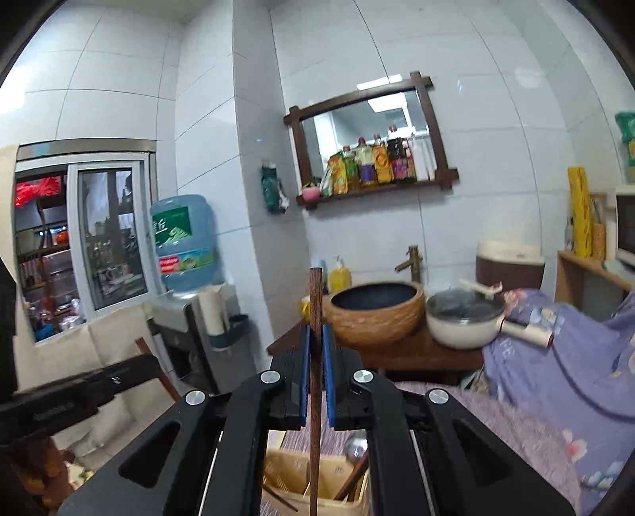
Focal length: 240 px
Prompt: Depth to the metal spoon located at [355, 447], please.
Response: That's 23.6cm.

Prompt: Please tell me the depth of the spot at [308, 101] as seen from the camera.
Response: 109.4cm.

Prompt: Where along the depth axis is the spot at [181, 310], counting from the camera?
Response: 78.3cm, roughly.

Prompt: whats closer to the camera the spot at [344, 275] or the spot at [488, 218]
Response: It's the spot at [488, 218].

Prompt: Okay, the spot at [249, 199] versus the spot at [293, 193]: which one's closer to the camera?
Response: The spot at [249, 199] is closer to the camera.

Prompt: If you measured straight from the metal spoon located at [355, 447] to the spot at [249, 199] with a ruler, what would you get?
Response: Roughly 89.7cm.

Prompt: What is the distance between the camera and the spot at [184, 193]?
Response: The camera is 107.7cm from the spot at [184, 193].

